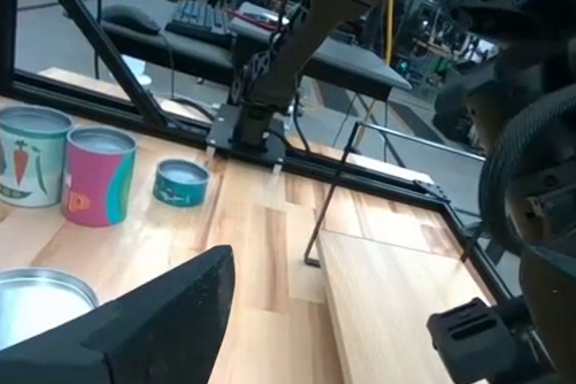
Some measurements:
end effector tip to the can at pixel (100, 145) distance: 41.8 cm.
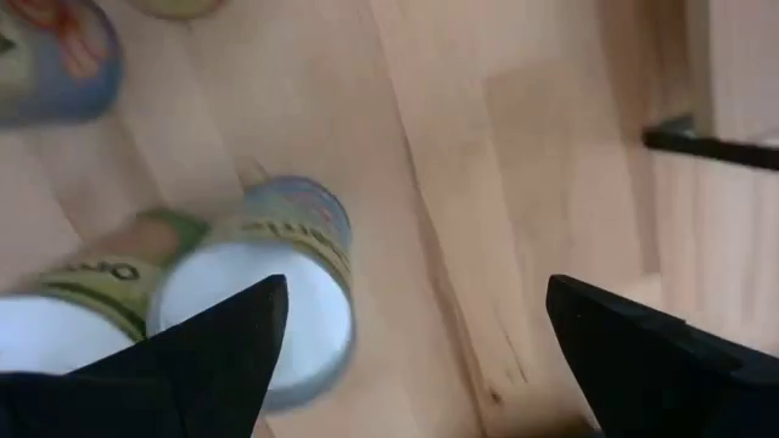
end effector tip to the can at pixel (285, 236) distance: 5.3 cm.
